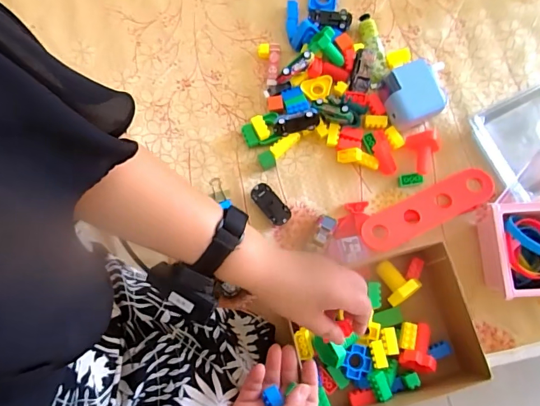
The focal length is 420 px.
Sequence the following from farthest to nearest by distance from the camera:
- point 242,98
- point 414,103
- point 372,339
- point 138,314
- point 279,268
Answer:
point 242,98, point 414,103, point 372,339, point 138,314, point 279,268

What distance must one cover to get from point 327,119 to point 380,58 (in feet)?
0.413

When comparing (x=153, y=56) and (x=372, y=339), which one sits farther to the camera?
(x=153, y=56)

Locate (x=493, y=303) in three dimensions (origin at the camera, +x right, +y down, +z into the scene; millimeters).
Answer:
(304, 137, 566)

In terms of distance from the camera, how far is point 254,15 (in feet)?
2.157

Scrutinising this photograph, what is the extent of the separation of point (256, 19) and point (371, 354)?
0.518 m

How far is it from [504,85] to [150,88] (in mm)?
535

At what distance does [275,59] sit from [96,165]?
0.413 meters

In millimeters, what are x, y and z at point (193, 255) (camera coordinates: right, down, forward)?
(-68, 47, 373)

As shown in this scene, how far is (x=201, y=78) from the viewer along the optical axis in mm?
638

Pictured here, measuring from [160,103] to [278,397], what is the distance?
0.434 meters

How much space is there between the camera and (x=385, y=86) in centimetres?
61.3

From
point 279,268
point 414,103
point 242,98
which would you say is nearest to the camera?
point 279,268

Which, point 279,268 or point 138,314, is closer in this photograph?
point 279,268

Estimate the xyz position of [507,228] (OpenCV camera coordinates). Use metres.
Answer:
(0.294, 0.031, 0.514)

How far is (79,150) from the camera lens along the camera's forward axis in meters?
0.261

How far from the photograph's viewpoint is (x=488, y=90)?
63.0 cm

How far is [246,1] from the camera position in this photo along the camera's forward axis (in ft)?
2.173

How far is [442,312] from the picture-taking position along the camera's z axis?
0.528 m

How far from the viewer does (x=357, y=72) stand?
0.597 m

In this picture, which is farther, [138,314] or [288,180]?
[288,180]

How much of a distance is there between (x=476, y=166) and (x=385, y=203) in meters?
0.141

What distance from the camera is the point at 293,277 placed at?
0.394 meters
